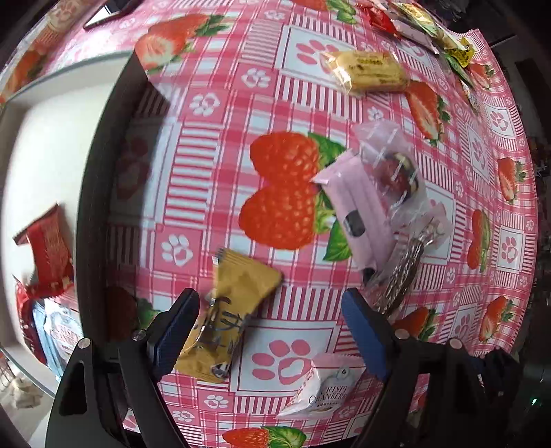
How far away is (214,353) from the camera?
0.109 metres

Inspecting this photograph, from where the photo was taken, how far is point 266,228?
0.122m

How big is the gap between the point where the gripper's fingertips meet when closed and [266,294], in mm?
12

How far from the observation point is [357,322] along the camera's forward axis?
3.40 inches

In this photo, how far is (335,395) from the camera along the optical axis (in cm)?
11.6

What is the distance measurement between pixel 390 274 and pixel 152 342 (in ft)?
0.496

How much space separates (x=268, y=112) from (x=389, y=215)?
0.104 metres

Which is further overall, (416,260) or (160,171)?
(416,260)

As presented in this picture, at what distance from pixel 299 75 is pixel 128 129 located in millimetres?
122

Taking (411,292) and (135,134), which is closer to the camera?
(135,134)

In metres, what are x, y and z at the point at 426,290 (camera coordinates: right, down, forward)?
(0.142, 0.051, 0.149)

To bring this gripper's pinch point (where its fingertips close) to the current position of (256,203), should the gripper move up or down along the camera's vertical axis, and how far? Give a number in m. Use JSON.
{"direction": "up", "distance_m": 0.052}

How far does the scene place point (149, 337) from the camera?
0.215 feet

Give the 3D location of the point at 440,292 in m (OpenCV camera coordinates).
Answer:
(0.168, 0.057, 0.154)

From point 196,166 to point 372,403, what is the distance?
0.268 metres

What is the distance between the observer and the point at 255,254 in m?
0.121

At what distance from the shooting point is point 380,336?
6.8cm

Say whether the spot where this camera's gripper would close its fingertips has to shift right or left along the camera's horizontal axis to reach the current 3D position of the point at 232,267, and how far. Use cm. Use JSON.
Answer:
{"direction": "left", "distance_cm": 2.1}

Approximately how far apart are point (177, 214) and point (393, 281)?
0.151m

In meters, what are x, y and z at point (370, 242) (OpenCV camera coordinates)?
(0.062, 0.005, 0.122)

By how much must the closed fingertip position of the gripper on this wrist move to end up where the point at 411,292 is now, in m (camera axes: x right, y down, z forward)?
(0.119, 0.014, 0.015)

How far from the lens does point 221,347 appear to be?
0.360 feet

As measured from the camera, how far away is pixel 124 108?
0.290ft

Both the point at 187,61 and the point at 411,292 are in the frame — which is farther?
the point at 411,292

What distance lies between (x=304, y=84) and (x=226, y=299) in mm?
149
